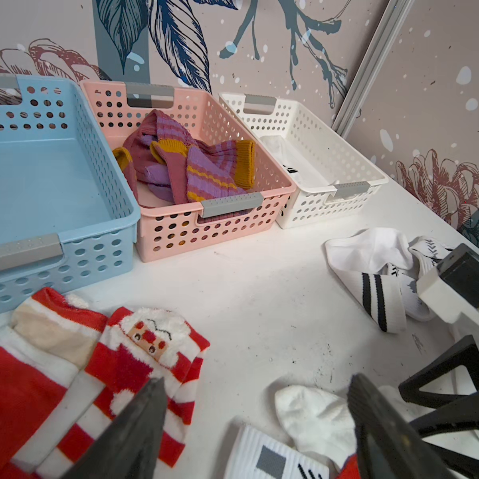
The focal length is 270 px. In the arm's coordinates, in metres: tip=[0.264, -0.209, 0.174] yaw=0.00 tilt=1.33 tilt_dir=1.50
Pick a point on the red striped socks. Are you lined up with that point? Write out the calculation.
Red striped socks: pixel (128, 366)
Going straight down, the gripper lands at: (192, 477)
Error right in the image ≈ -0.064 m
Error up in the image ≈ 0.058 m
Image right, in the arm's axes = (cos(yaw), sin(yaw)) = (cos(0.00), sin(0.00)) = (1.000, 0.000)
Image up, in the arm's axes = (-sin(yaw), cos(yaw)) = (0.000, 1.000)
Move = error right × image right + error up × image up = -0.064 × (1.000, 0.000) + 0.058 × (0.000, 1.000) = (-0.064, 0.058) m
Target = tip + move = (0.264, -0.209) + (-0.064, 0.058) = (0.200, -0.151) m
Length of the move = √((-0.064)² + 0.058²) = 0.086 m
Lined up (within 0.02 m)? 0.086 ≥ 0.02, so no
